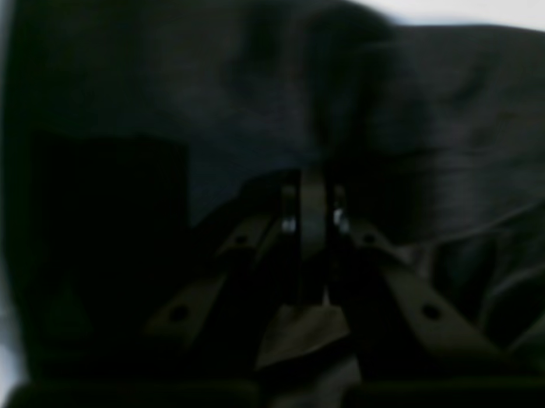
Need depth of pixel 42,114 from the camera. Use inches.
4in

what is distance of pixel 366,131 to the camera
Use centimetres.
12cm

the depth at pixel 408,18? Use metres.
0.11m

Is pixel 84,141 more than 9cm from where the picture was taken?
yes

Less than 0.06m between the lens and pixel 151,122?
no

